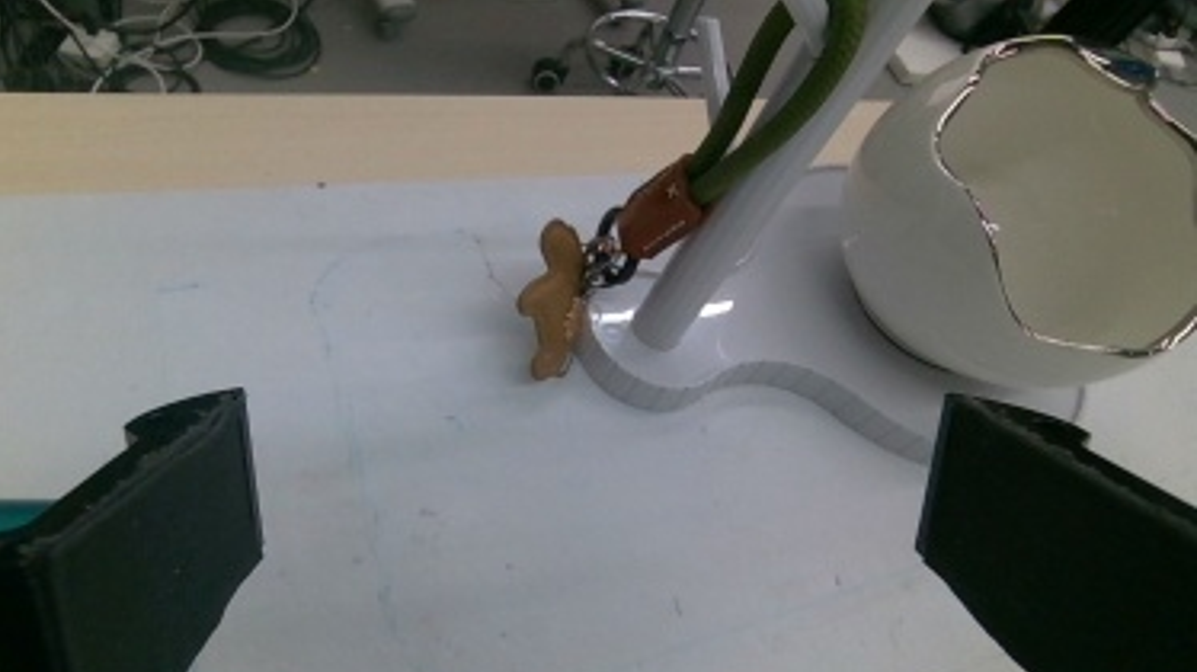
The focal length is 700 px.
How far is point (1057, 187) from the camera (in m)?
0.30
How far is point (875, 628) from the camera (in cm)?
24.1
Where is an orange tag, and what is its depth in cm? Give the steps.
Location: (660, 212)
Opposite edges: (644, 188), (679, 237)
Apparent span = √((679 − 644)² + (237 − 188)²) = 60 px
Physical span ≈ 1.9 cm
Distance = focal length × physical span / apparent span = 700 × 1.9 / 60 = 22.2 cm
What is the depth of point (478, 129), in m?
0.36
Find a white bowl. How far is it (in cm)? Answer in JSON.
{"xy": [1019, 193], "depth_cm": 31.2}
